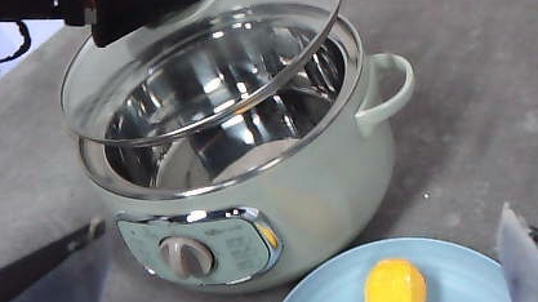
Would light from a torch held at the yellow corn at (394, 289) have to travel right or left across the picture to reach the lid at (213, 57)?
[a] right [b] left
b

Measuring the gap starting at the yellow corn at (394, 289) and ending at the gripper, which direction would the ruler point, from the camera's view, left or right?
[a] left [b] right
a

